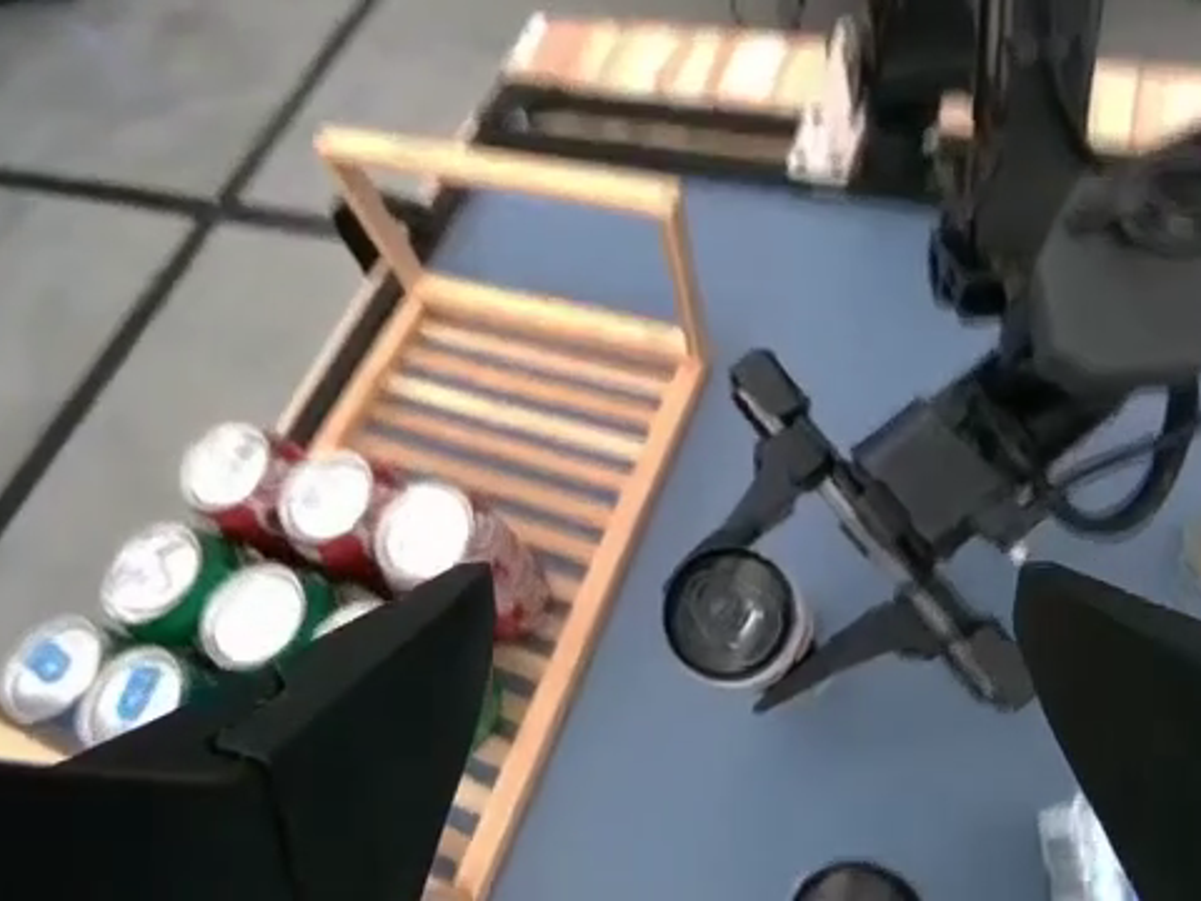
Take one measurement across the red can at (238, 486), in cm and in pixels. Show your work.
True span ≈ 6.6 cm
Opposite edges: (230, 538), (248, 424)
Apparent span = sqrt((248 - 230)^2 + (538 - 424)^2) = 115 px
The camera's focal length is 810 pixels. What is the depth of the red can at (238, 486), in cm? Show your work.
Depth = focal length * true span / apparent span = 810 * 6.6 / 115 = 46.5 cm
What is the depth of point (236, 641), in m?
0.398
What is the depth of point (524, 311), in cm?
61.5
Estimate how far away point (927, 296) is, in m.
0.604
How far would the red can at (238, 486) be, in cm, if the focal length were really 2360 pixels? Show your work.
Depth = focal length * true span / apparent span = 2360 * 6.6 / 115 = 135.4 cm
